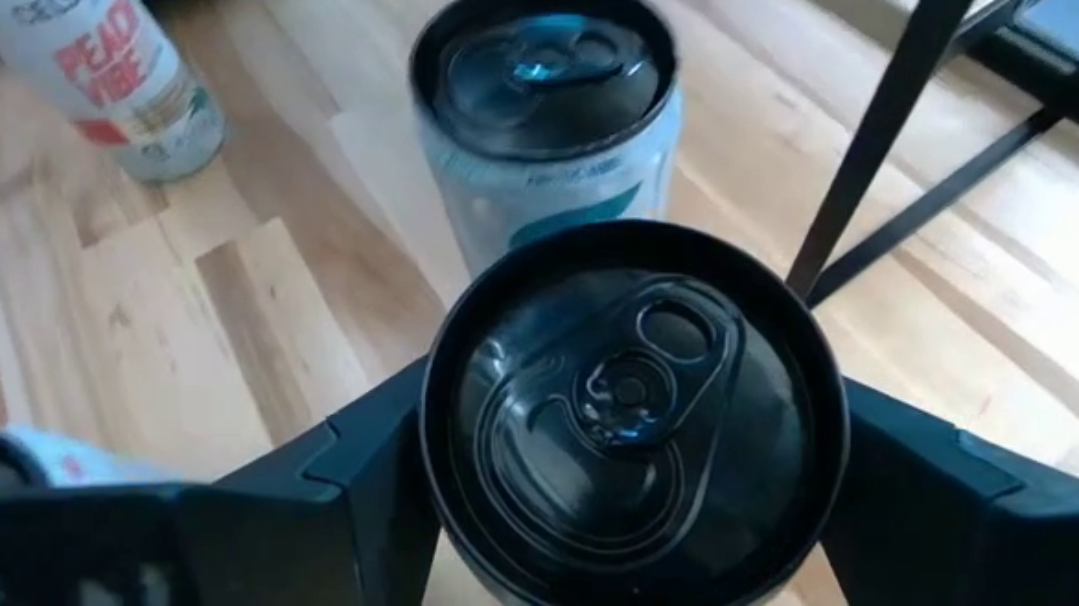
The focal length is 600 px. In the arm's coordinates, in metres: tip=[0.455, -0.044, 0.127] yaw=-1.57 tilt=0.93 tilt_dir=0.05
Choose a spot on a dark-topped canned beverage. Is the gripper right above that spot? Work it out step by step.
Dark-topped canned beverage: at (632, 395)
Spot straight below the gripper: (634, 376)
Offset right in the image ≈ -0.001 m
Offset up in the image ≈ -0.013 m
Image right, in the arm's axes = (cos(yaw), sin(yaw)) = (cos(-1.57), sin(-1.57)) = (0.001, -1.000)
Image up, in the arm's axes = (-sin(yaw), cos(yaw)) = (1.000, 0.001)
Move = offset right × image right + offset up × image up = -0.001 × (0.001, -1.000) + (-0.013) × (1.000, 0.001) = (-0.013, 0.001) m
Goal = tip + move = (0.455, -0.044) + (-0.013, 0.001) = (0.442, -0.043) m
Length of the move = √((-0.013)² + 0.001²) = 0.013 m
Lined up (within 0.02 m)? 0.013 < 0.02, so yes
